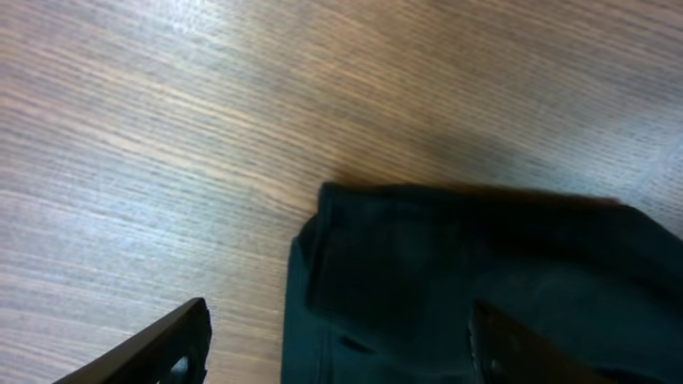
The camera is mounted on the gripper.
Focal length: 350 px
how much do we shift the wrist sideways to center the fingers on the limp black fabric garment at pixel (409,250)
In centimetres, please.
3.1 centimeters right
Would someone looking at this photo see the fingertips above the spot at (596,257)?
no
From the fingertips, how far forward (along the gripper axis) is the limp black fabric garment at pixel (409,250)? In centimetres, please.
roughly 5.7 centimeters
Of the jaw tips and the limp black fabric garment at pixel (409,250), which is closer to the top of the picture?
the limp black fabric garment at pixel (409,250)
